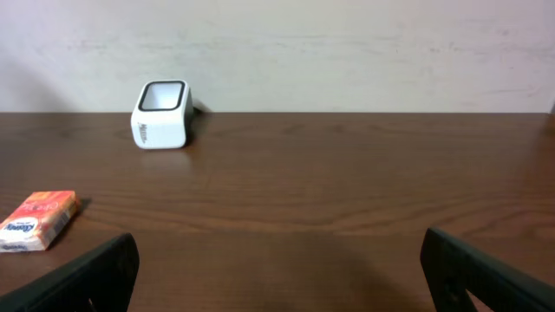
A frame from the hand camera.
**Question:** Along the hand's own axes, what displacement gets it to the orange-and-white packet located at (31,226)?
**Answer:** left by 25.6 centimeters / down by 11.9 centimeters / forward by 16.1 centimeters

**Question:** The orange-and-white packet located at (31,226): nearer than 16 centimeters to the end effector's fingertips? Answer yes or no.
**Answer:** no

